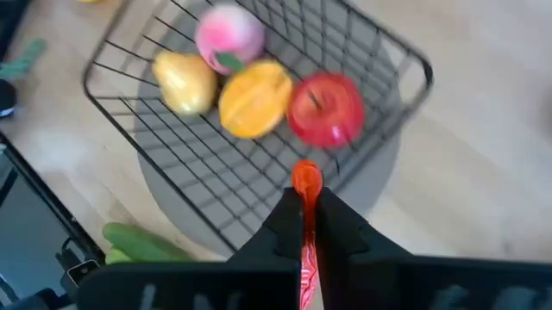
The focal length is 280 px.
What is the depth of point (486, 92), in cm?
29.3
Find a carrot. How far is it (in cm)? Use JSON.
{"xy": [307, 186], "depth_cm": 9.6}
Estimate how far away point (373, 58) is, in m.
0.33
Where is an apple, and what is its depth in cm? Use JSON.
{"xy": [326, 108], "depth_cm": 27.4}
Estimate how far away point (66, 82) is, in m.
0.48
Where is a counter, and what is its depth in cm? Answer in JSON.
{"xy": [483, 164], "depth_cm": 29.5}
